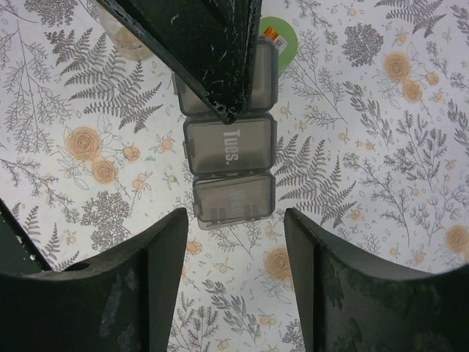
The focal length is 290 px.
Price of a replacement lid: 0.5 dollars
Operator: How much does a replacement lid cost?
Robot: A replacement lid costs 0.5 dollars.
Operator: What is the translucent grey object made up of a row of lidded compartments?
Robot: It is a pill organizer.
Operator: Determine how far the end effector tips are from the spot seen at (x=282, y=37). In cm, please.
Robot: 19.7 centimetres
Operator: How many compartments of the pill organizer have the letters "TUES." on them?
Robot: Just one
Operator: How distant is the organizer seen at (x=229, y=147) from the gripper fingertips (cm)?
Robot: 4.1 centimetres
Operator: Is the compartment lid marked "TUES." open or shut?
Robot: Shut
